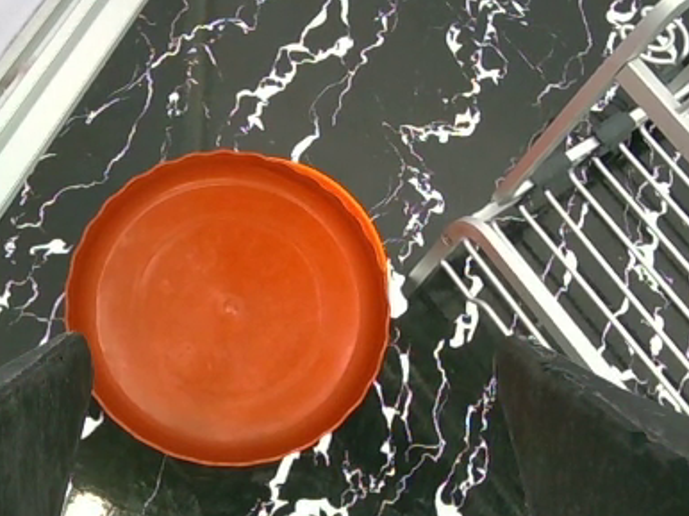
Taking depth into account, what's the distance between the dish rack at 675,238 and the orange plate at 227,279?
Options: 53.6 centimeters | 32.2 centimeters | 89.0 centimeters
32.2 centimeters
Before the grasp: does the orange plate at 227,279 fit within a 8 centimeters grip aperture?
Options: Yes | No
No
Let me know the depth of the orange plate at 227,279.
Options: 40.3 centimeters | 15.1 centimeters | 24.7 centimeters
40.3 centimeters
